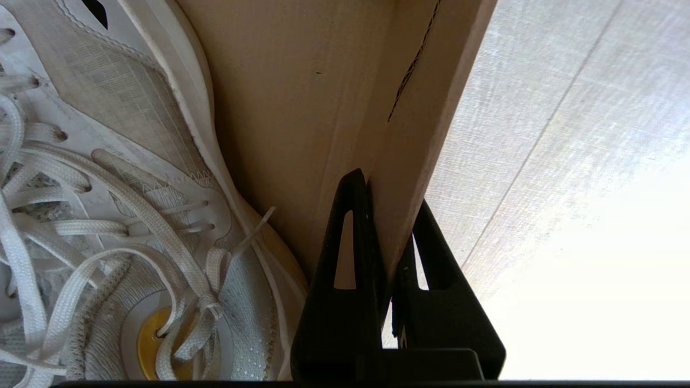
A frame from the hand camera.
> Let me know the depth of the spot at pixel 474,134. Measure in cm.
26.8 centimetres
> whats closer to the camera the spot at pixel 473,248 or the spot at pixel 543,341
the spot at pixel 473,248
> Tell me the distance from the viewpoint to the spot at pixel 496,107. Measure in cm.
25.8 centimetres
